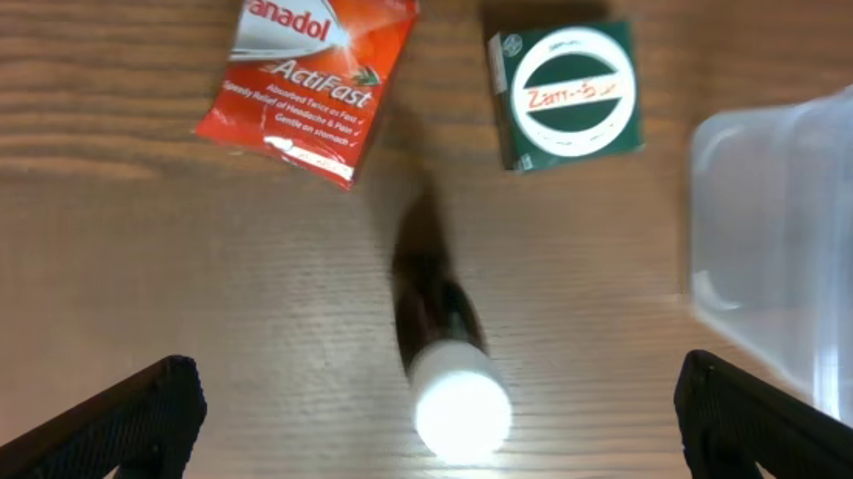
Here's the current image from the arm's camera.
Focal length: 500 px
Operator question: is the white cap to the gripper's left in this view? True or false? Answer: False
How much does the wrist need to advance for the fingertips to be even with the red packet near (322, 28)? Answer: 14.5 cm forward.
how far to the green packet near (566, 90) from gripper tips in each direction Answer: The fingertips need to go 6.3 cm right, 1.7 cm up and 15.6 cm forward.
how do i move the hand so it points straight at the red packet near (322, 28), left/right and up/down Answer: Shift 4.3 cm left and 4.6 cm up.
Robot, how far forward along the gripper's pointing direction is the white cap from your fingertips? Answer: Approximately 3.6 cm.
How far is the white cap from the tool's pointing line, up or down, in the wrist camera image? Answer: Just 5.2 cm down.
